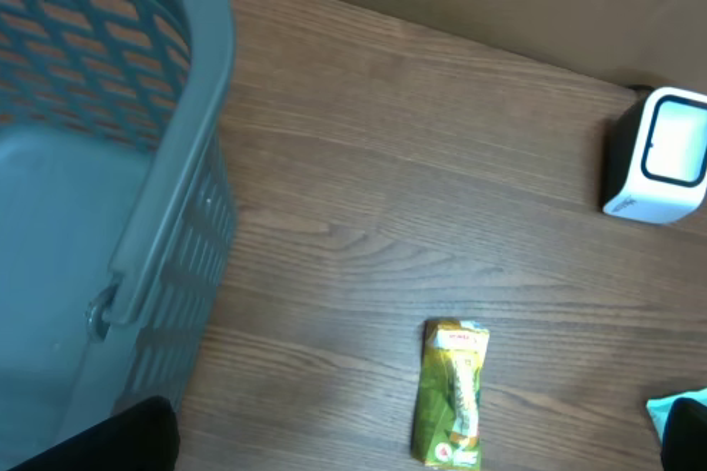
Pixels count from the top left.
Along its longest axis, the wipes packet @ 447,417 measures 12.9 centimeters.
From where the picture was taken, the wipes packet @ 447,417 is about 42.1 centimeters away.
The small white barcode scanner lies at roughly 46.5 centimeters from the camera.
